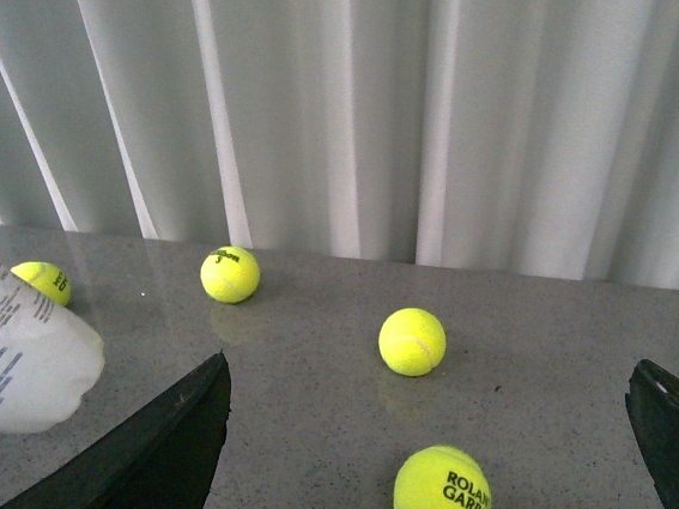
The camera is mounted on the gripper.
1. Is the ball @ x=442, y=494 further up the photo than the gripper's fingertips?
no
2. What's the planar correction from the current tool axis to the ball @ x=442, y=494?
3.0 centimetres right and 20.8 centimetres down
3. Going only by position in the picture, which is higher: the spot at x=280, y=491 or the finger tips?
the finger tips
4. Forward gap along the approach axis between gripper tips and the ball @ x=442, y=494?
11.2 centimetres
